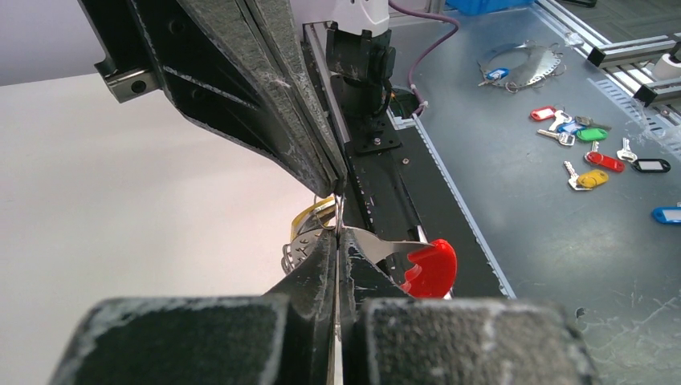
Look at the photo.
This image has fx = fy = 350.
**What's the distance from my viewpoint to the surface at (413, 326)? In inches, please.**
Looks like 1.3 in.

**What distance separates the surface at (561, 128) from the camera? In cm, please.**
Its depth is about 53.6 cm.

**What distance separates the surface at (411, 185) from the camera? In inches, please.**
Close to 18.7 in.

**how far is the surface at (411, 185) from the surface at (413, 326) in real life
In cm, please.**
It's about 45.3 cm.

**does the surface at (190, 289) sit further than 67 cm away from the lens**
No

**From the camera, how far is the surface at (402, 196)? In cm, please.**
46.7 cm, roughly.

